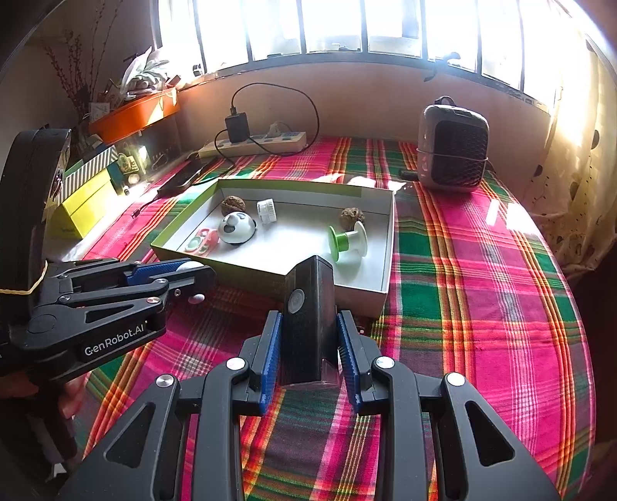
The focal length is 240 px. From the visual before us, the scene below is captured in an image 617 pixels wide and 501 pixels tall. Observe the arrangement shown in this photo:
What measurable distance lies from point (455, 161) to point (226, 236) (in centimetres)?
32.0

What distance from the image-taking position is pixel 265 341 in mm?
92

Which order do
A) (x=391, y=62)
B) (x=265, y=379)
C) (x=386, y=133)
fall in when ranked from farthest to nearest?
(x=386, y=133)
(x=391, y=62)
(x=265, y=379)

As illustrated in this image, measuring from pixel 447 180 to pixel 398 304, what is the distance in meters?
0.226

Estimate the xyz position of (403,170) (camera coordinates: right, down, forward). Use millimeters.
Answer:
(164, -149, 358)

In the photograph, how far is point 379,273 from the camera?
0.699ft

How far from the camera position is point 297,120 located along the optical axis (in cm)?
51.6

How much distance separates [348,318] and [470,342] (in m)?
0.129

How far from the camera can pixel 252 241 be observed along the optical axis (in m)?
0.261

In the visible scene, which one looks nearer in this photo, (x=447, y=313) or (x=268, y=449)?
(x=268, y=449)

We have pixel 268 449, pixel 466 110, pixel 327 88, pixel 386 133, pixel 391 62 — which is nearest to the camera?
pixel 268 449

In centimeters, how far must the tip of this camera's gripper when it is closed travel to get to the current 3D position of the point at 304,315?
2.5

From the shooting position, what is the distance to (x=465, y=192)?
1.001 ft

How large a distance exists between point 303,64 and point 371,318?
1.805 feet

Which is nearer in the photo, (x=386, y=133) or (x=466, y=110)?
(x=466, y=110)

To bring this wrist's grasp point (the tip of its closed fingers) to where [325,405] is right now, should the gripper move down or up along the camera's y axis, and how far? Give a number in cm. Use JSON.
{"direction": "down", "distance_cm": 6.3}

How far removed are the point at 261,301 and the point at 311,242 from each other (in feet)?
0.283

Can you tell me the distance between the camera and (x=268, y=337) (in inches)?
3.75

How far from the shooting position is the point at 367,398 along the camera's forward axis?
0.216 ft

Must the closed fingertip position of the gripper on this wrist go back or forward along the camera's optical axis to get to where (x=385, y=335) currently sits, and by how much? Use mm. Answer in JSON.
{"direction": "forward", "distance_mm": 42}

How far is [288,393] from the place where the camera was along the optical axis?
5.75 inches

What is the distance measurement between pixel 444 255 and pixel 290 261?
0.164 metres

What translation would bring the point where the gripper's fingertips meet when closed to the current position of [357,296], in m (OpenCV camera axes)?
(0.036, -0.009, 0.038)

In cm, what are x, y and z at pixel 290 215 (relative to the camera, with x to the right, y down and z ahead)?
(-1.9, -5.2, 28.7)

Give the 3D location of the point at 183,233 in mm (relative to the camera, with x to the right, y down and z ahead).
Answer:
(-154, -31, 268)

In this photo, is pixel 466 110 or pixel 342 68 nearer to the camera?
pixel 466 110

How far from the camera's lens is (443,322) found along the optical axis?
0.170 meters
